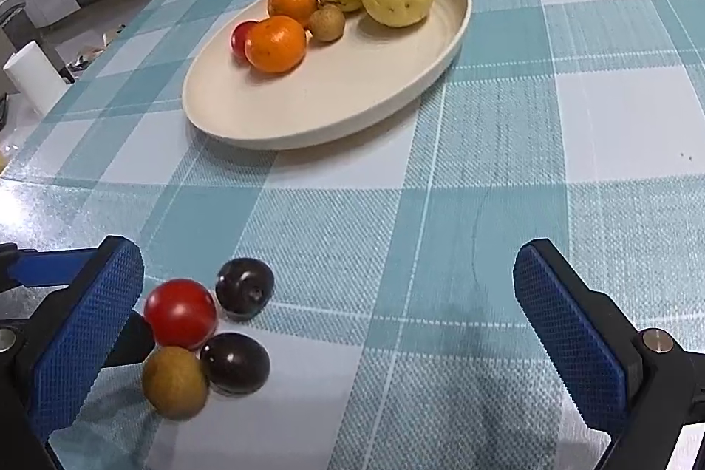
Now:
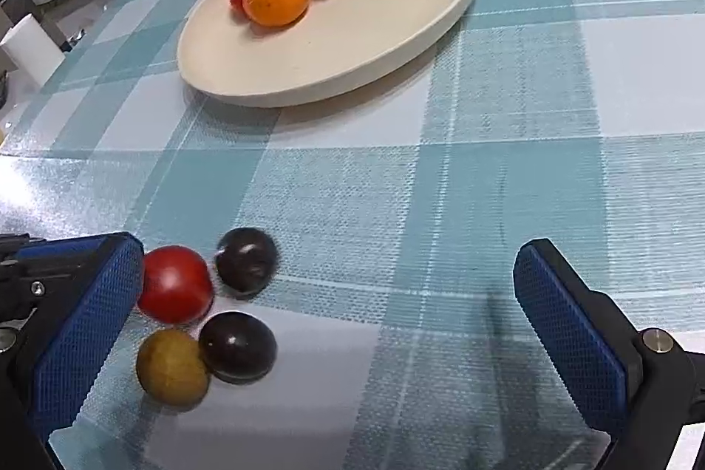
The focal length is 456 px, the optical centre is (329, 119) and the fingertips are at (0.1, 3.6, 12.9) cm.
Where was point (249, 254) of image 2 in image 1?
[246, 280]
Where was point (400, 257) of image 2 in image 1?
[381, 288]
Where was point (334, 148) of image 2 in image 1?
[325, 190]
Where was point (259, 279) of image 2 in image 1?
[255, 304]
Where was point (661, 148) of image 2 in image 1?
[623, 192]
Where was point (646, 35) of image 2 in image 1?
[618, 87]
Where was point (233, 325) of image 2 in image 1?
[231, 344]
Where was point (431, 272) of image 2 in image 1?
[409, 301]
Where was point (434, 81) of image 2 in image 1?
[418, 130]
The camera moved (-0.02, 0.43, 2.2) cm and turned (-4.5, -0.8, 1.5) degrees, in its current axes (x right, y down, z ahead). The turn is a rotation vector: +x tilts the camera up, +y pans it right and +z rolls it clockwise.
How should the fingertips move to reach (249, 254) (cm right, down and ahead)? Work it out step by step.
Match in image 1: (246, 280)
Lens distortion: too large to triangulate
Estimated depth ≈ 16.3 cm
Right of the camera ≈ -3.0 cm
Down from the camera ≈ 5.0 cm
From the fingertips = (right, down, depth) − fingertips = (-3.0, 5.0, 16.3) − (0.1, 3.6, 12.9) = (-3.1, 1.4, 3.4) cm
If I closed now, would that point be between the fingertips? no
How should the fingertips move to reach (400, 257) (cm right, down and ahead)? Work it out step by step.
Match in image 1: (381, 288)
Lens distortion: too large to triangulate
Estimated depth ≈ 16.2 cm
Right of the camera ≈ 2.6 cm
Down from the camera ≈ 5.1 cm
From the fingertips = (right, down, depth) − fingertips = (2.6, 5.1, 16.2) − (0.1, 3.6, 12.9) = (2.5, 1.5, 3.3) cm
If I closed now, would that point be between the fingertips? no
